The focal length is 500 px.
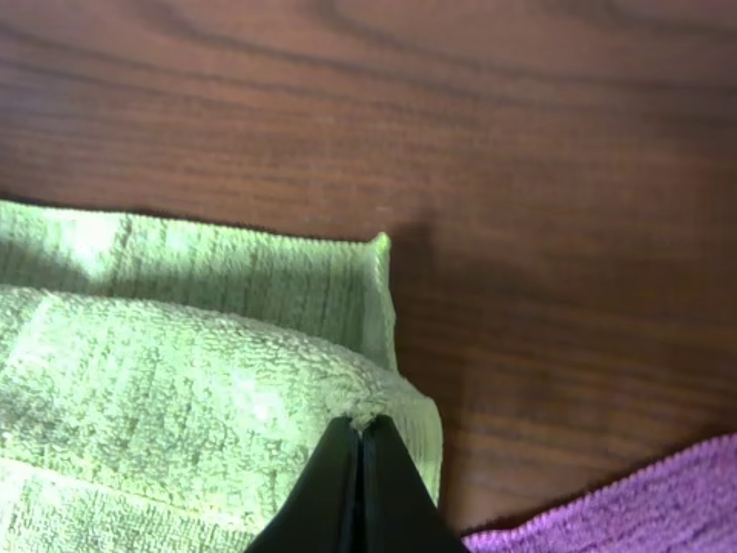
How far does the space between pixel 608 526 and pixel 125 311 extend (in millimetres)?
162

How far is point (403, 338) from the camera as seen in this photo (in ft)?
0.552

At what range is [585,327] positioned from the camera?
0.160 m

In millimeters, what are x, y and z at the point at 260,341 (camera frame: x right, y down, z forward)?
(-31, 19, 143)

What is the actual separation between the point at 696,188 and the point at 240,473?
0.169 m

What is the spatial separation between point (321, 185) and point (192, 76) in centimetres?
7.7

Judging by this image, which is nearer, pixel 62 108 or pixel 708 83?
pixel 708 83

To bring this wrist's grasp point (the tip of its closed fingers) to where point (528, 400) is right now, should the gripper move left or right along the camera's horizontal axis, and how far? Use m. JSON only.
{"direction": "right", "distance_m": 0.053}

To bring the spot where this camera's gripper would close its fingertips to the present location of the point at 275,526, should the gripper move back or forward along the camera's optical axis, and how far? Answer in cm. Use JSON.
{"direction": "back", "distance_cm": 3.8}

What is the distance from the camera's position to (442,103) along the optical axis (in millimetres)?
185

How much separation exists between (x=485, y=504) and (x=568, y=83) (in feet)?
0.477

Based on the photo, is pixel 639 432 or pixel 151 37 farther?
pixel 151 37

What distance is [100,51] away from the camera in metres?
0.217

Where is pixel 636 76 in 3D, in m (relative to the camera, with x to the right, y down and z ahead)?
(0.094, -0.070, 0.175)

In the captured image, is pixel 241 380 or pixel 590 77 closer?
pixel 241 380

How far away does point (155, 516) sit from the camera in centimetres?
16.2

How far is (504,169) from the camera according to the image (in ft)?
0.575

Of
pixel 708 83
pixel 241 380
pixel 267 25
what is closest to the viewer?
pixel 241 380

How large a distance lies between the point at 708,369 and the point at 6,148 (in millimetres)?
283

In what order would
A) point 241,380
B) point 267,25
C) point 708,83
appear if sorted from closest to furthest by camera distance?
point 241,380
point 708,83
point 267,25

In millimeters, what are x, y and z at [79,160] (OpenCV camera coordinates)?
(-122, -49, 206)

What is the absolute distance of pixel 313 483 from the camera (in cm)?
6.7

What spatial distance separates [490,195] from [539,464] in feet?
0.291

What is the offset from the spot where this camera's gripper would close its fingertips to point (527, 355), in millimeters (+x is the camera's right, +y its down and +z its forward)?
(53, -9, 66)

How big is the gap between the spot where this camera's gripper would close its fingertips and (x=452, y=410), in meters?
0.072

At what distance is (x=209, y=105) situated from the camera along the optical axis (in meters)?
0.201

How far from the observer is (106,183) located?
7.93 inches
